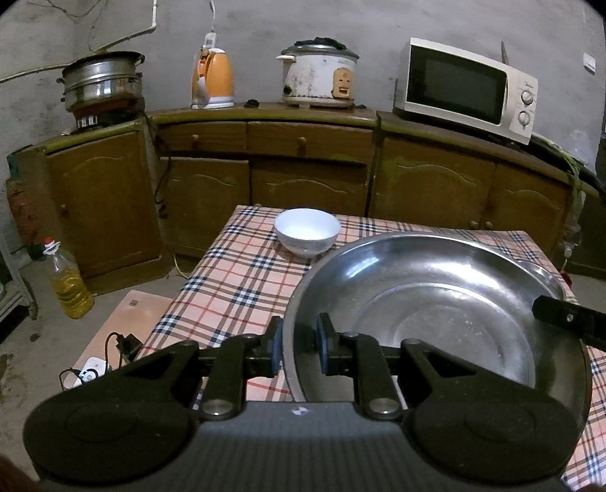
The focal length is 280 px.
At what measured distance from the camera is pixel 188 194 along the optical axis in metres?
0.955

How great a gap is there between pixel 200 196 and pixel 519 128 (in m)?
1.126

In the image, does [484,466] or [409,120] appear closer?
[484,466]

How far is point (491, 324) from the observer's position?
185mm

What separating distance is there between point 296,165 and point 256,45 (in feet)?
2.450

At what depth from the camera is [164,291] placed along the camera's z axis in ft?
3.555

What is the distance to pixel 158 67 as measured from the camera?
1121 millimetres

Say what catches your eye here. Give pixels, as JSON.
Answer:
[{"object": "deeper white bowl", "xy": [306, 231]}]

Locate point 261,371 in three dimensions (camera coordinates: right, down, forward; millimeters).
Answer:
(-15, 42, 98)

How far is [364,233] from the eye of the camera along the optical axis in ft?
2.130

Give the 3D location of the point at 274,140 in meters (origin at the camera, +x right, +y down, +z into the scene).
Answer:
(-0.079, -0.346, 0.780)

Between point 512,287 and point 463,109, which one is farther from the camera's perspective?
point 463,109

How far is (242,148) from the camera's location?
81.8cm

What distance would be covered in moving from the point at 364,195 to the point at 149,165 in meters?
0.780

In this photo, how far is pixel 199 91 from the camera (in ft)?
2.660

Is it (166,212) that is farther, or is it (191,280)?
(166,212)

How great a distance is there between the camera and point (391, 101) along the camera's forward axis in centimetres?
105.2

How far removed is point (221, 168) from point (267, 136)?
202mm
